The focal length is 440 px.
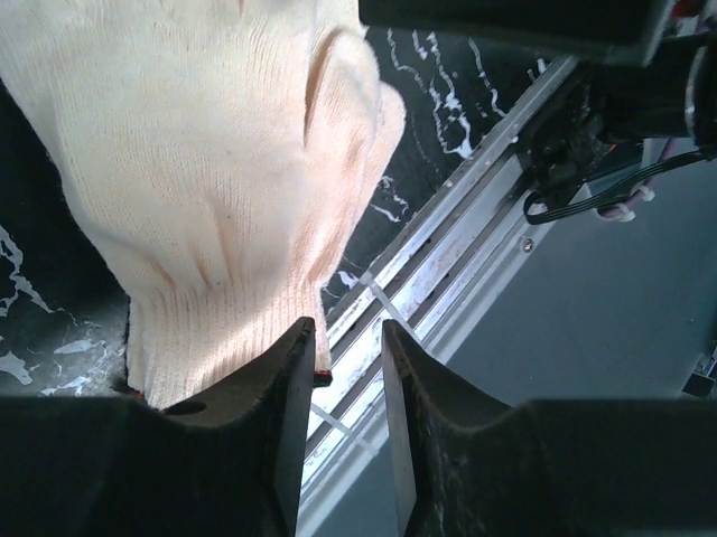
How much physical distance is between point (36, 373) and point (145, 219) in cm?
7.3

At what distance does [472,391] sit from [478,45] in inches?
8.84

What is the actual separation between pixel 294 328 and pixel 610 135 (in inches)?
11.70

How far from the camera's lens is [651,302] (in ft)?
1.491

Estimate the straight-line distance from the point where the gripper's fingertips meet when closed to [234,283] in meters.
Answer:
0.049

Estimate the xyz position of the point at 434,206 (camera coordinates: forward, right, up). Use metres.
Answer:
(0.254, 0.049, 0.038)

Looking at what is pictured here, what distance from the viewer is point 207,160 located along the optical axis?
157 mm

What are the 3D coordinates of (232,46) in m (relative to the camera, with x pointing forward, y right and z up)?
(0.155, -0.042, 0.081)

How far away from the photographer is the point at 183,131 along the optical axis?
0.498 feet

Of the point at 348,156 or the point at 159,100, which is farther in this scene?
the point at 348,156

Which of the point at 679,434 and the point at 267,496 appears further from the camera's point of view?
the point at 267,496

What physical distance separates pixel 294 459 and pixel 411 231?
17.2 centimetres

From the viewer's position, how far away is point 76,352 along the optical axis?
0.540ft

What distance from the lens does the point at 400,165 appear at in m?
0.233

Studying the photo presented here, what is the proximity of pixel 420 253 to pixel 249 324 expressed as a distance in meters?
0.119

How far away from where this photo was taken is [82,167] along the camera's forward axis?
135mm

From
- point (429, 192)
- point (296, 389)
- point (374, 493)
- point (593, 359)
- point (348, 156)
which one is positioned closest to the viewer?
point (296, 389)

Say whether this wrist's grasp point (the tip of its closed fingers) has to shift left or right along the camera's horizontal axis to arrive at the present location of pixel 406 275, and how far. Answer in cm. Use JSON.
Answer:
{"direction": "right", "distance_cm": 3.3}

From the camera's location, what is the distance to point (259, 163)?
17.0cm

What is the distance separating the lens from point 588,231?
1.156 feet

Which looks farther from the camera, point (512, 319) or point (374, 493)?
point (512, 319)

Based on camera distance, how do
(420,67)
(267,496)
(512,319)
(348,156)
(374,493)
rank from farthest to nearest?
(512,319) > (374,493) > (420,67) > (348,156) > (267,496)

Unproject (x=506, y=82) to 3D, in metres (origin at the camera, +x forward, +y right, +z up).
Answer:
(0.264, 0.095, 0.115)

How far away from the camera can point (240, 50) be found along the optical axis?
15.7 centimetres

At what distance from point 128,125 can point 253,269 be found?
0.065 metres

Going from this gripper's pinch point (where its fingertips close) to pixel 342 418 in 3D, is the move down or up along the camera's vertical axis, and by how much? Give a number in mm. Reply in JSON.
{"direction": "down", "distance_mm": 65}

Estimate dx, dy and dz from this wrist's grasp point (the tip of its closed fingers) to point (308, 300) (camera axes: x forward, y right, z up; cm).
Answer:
(4.5, -1.7, 0.6)
